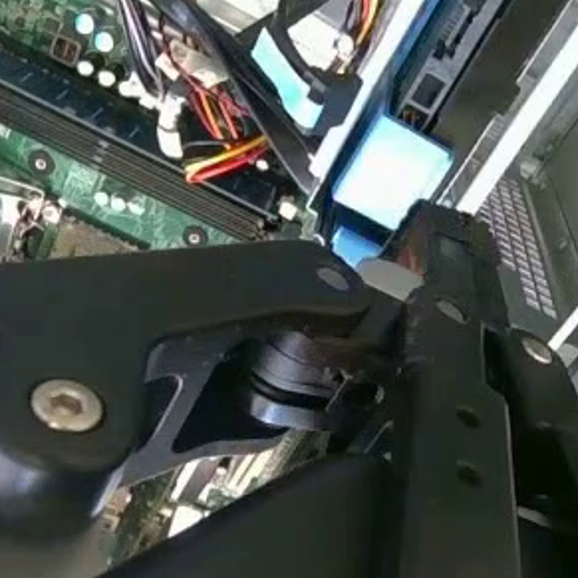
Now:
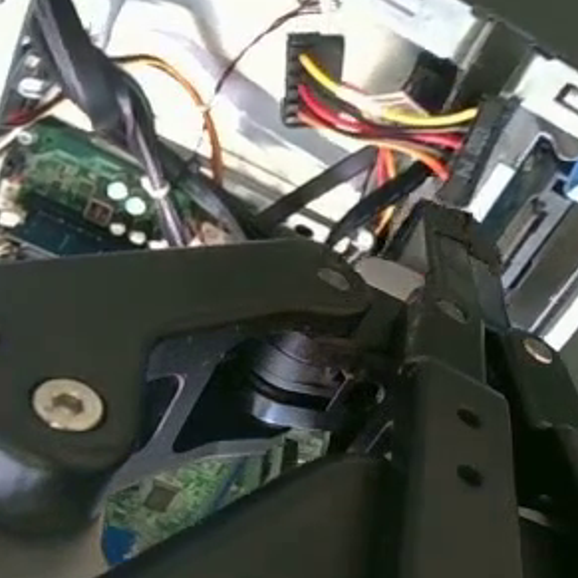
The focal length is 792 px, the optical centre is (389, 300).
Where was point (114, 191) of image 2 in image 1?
[81, 25]
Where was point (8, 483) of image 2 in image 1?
on the gripper
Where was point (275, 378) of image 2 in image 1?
moved
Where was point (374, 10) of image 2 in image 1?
out of view
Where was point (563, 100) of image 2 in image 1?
out of view
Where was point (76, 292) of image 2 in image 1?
on the gripper
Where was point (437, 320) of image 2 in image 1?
on the gripper
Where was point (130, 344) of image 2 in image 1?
on the gripper
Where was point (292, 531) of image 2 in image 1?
on the gripper
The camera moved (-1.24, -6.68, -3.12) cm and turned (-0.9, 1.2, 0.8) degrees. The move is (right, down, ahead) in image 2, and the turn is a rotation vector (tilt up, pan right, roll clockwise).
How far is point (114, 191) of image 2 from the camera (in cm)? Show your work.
Match in image 1: (81, 25)
Lens distortion: small
Corrected for the turn = (81, 25) rotated by (0.9, -1.2, -0.8) degrees = (56, 13)
Shift in y = 13 - 191 = -178 px
Pixels from centre = 13 - 300 = -287 px
Depth = (focal length * move down - pixels from centre * move ahead) / shift = (792 * (-6.68) - (-287) * (-3.12)) / (-178) = (-5290.56 - 895.44) / (-178) = -6186 / (-178) = 34.8 cm
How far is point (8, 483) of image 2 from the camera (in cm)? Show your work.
Match in image 1: it moves with the camera, so can't triangulate
Depth ~ 6.5 cm
